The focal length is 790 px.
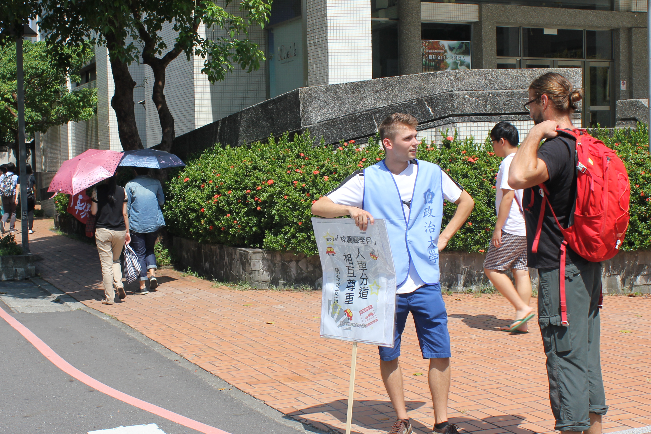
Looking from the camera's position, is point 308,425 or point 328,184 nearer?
point 308,425

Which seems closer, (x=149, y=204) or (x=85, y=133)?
(x=149, y=204)

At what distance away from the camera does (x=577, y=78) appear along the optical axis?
11.4 m

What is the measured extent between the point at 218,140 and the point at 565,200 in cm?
1111

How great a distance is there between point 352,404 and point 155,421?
1.42 metres

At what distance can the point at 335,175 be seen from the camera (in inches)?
411

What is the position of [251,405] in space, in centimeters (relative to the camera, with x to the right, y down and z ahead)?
(-54, 140, 582)

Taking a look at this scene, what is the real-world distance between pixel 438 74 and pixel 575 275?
28.8ft

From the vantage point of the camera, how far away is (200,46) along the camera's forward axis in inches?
633

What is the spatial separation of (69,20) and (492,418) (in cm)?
1150

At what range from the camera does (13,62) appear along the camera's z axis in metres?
31.4

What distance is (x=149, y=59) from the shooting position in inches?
575

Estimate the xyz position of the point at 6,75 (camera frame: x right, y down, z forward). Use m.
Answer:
(-12.66, -5.63, 31.27)

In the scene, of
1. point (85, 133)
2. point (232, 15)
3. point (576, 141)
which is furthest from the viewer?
point (85, 133)

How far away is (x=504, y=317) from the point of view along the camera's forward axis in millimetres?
8849

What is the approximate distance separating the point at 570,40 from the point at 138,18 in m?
13.7

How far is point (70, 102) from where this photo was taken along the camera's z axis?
29742 millimetres

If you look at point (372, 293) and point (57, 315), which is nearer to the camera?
point (372, 293)

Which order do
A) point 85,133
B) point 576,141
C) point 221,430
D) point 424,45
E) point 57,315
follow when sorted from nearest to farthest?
point 576,141
point 221,430
point 57,315
point 424,45
point 85,133

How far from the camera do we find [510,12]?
21201mm

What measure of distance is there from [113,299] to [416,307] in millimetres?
6603

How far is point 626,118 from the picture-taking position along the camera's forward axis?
17.3 meters

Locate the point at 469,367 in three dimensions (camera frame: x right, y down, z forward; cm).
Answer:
(123, 128, 677)
